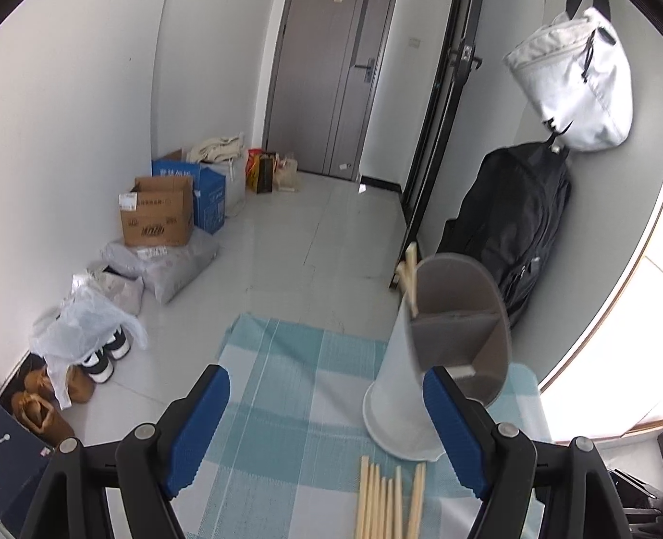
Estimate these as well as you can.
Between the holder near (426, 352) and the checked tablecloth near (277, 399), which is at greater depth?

Probably the checked tablecloth.

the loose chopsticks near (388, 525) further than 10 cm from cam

yes

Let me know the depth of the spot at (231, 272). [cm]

Depth: 113.6 cm.

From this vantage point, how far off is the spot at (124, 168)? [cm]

Roughly 88.1 cm from the viewpoint.

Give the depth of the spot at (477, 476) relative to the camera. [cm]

The spot at (477, 476) sits about 5.7 cm away.

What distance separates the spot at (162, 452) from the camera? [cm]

It's about 5.7 cm away.

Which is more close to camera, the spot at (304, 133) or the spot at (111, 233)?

That would be the spot at (111, 233).

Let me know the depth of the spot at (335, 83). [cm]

Around 205.8 cm.

